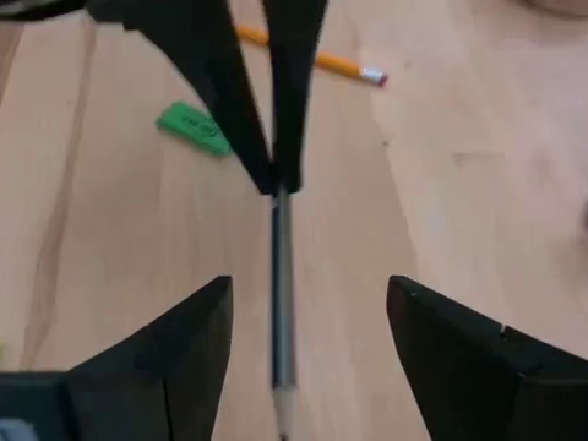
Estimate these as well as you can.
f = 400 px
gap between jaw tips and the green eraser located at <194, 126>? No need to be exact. The green eraser located at <194, 126> is 0.16 m away.
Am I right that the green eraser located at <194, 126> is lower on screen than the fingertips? No.
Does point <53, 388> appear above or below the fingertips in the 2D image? Point <53, 388> appears below the fingertips in the 2D image.
